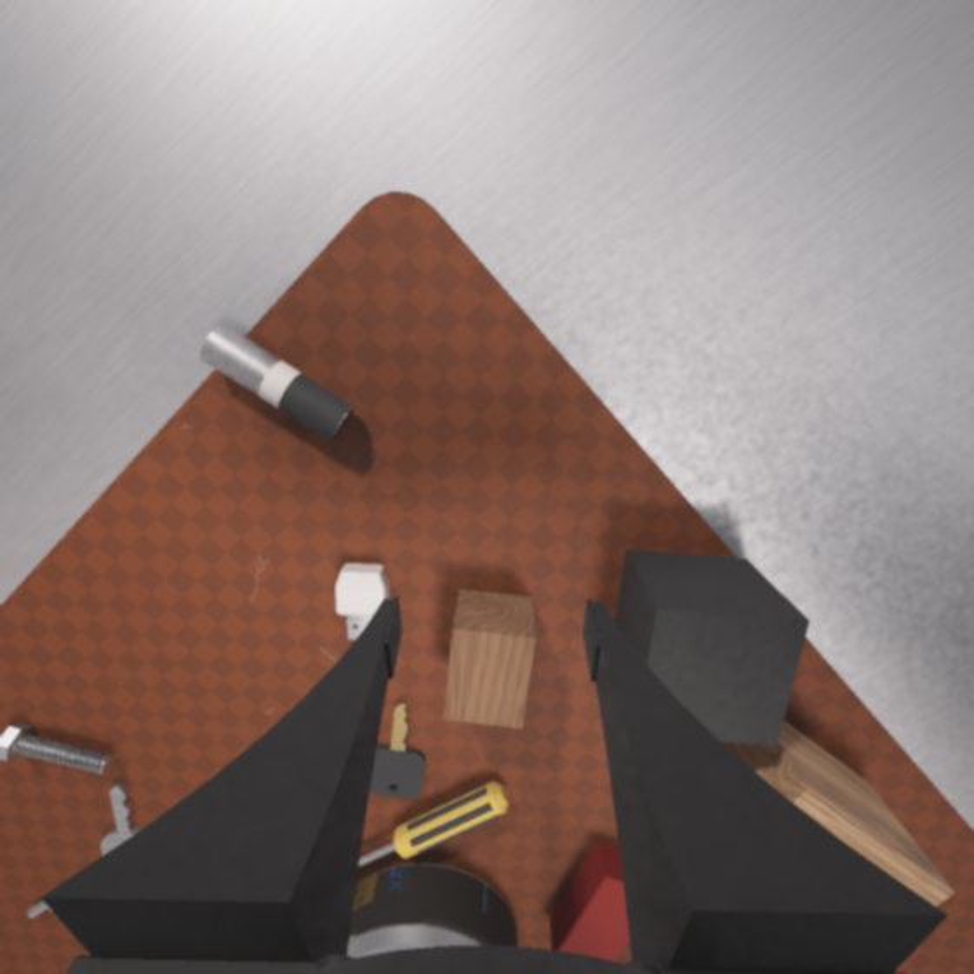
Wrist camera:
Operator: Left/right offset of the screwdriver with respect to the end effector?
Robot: left by 1.9 cm
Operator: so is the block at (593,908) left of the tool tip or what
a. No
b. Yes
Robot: a
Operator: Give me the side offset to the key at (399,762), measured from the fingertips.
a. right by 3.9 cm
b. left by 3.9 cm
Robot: b
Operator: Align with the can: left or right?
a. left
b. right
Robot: a
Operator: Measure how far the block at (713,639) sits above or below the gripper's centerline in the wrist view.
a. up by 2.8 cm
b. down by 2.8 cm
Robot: b
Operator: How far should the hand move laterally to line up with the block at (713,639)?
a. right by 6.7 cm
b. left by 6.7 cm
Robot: a
